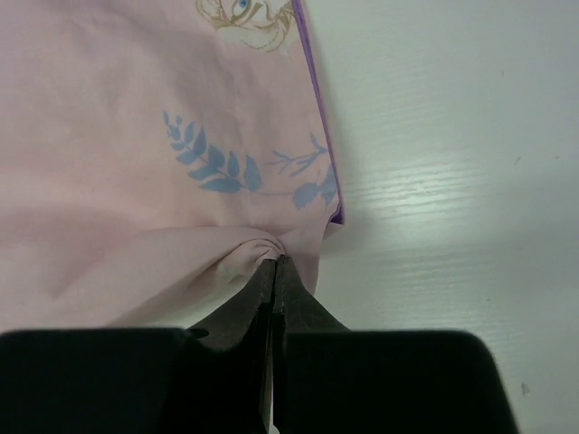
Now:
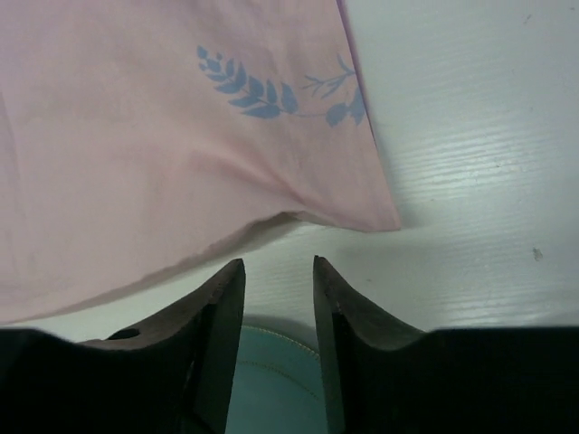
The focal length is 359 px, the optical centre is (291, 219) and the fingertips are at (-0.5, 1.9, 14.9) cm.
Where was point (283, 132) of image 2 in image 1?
[241, 210]
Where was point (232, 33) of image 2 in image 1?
[195, 96]
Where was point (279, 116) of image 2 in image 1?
[238, 191]
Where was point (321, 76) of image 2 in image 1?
[291, 153]
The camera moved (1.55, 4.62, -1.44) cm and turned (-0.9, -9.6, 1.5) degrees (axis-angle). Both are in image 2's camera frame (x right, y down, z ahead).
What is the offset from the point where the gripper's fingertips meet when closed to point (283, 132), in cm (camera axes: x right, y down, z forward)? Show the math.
Match in image 1: (241, 210)
Lens distortion: small
Corrected for the turn = (241, 210) rotated by (0.9, 9.6, -1.5) degrees = (301, 205)
Disparity in y = 205 - 132 = 73 px
Pixels from centre = 205 - 219 = -14 px
Depth = (focal length · move down - pixels from centre · move ahead) / disparity = (359 · 4.62 - (-14) · (-1.44)) / 73 = (1658.58 - 20.16) / 73 = 1638.42 / 73 = 22.4 cm
Right of the camera = (x - centre x) · depth / focal length = (283 - 291) · 22.4 / 359 = -0.5 cm
Down from the camera = (y - centre y) · depth / focal length = (132 - 219) · 22.4 / 359 = -5.4 cm
Offset = (right, down, depth) - fingertips = (-0.5, -5.4, 22.4) - (-0.5, 1.9, 14.9) = (0.0, -7.3, 7.5) cm
If I closed now, would that point be between the fingertips? no
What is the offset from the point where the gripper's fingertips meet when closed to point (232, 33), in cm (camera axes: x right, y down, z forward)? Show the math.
Match in image 1: (195, 96)
Lens distortion: small
Corrected for the turn = (195, 96) rotated by (0.9, 9.6, -1.5) degrees = (254, 95)
Disparity in y = 95 - 33 = 62 px
Pixels from centre = 95 - 219 = -124 px
Depth = (focal length · move down - pixels from centre · move ahead) / disparity = (359 · 4.62 - (-124) · (-1.44)) / 62 = (1658.58 - 178.56) / 62 = 1480.02 / 62 = 23.9 cm
Right of the camera ≈ -4.0 cm
Down from the camera ≈ -12.6 cm
Offset = (right, down, depth) - fingertips = (-4.0, -12.6, 23.9) - (-0.5, 1.9, 14.9) = (-3.5, -14.5, 9.0) cm
If I closed now, would that point be between the fingertips? no
